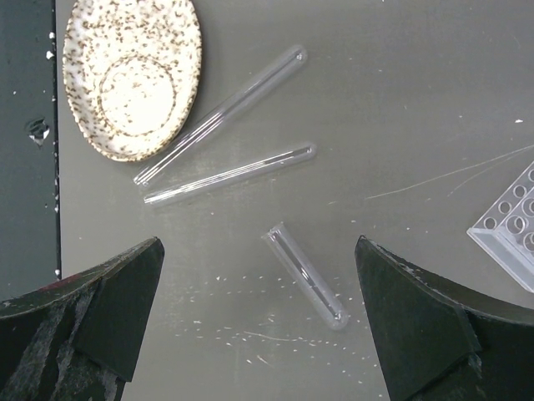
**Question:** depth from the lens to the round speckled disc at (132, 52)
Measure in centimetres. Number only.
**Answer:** 27.4

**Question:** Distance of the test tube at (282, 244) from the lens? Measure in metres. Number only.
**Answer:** 0.279

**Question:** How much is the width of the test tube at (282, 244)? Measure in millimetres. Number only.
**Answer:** 19

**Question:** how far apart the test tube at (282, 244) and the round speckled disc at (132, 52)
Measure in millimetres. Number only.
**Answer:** 207

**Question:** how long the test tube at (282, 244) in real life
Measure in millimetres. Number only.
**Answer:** 104

